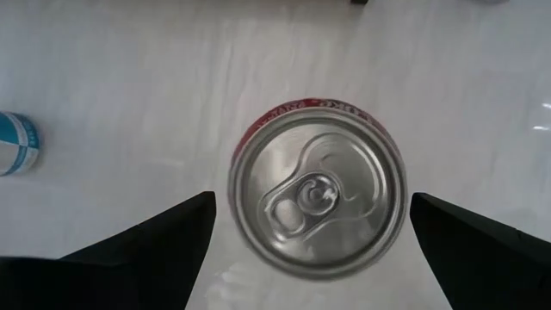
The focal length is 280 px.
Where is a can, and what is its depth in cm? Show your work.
Position in the image: (20, 140)
Edge pixels: (20, 114), (20, 172)
Size in pixels = 172 - 114 = 58 px
Actual size ≈ 4.6 cm
Depth = focal length * actual size / size in pixels = 280 * 4.6 / 58 = 22.2 cm
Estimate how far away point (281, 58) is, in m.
0.210
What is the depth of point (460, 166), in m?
0.200
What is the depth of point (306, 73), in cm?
20.8
